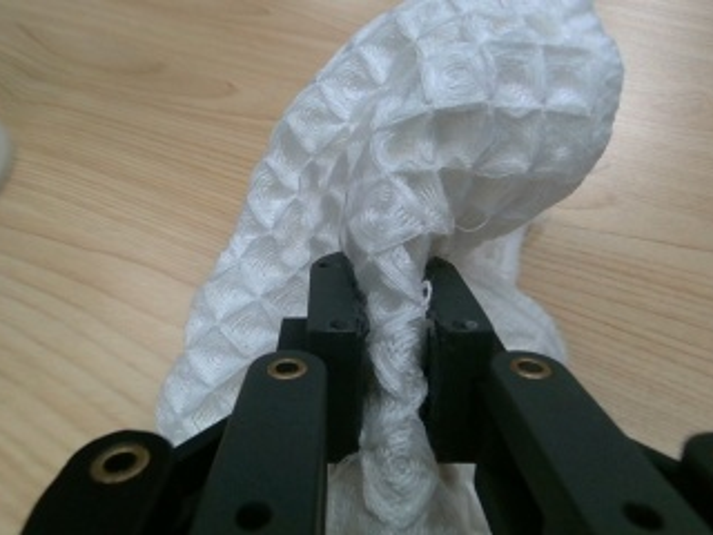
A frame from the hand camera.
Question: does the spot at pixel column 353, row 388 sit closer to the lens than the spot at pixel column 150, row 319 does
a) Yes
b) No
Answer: a)

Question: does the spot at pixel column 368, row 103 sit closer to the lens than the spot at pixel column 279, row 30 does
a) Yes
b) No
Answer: a)

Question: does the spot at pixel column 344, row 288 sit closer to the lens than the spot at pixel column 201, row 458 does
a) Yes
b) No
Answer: b)

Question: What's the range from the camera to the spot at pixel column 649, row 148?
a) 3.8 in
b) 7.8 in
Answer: b)

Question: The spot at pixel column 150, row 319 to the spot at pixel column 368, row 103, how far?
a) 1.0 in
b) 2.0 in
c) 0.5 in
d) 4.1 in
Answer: d)

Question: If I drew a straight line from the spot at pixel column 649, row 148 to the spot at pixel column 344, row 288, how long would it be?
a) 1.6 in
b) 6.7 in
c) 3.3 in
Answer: b)

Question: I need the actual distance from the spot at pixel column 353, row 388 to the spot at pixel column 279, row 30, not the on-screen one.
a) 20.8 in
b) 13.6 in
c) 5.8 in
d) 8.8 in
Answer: d)

